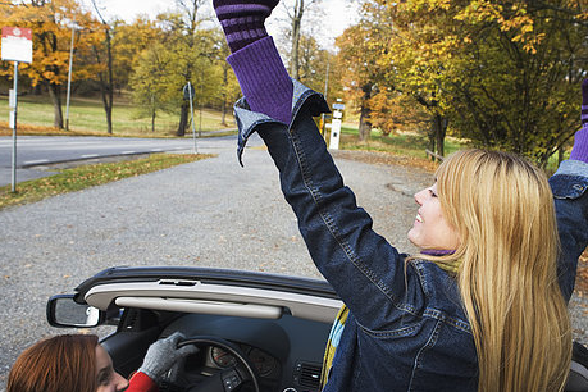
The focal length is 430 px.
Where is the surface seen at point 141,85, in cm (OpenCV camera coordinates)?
(-1181, -869, 3426)

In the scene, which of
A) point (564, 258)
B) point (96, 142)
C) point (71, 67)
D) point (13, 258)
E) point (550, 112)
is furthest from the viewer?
point (71, 67)

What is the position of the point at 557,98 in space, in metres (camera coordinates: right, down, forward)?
(7.32, -2.72, 11.24)

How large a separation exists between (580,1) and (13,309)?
31.8ft

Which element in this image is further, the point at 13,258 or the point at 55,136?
the point at 55,136

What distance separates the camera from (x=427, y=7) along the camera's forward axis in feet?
28.7

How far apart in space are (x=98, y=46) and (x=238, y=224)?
94.2 feet

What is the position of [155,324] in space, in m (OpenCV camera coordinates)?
(-0.71, 0.66, 2.29)

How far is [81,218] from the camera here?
7.92 metres

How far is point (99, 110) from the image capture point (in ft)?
169

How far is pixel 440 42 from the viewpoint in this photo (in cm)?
911

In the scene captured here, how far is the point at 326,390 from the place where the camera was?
4.12 feet

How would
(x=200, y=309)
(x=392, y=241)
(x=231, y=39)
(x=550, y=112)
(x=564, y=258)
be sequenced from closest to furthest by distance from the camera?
(x=231, y=39) < (x=564, y=258) < (x=200, y=309) < (x=392, y=241) < (x=550, y=112)

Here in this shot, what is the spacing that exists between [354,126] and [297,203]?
2069 inches

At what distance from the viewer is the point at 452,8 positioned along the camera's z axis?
27.7 ft

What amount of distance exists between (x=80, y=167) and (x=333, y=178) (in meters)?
13.8

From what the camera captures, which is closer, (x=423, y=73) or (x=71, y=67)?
(x=423, y=73)

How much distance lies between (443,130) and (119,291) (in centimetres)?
2637

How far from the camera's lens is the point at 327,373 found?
146 centimetres

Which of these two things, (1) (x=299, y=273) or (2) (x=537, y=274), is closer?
(2) (x=537, y=274)

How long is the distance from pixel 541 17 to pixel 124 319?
9.12 m

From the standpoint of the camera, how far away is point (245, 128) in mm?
1036

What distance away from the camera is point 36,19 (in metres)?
24.0
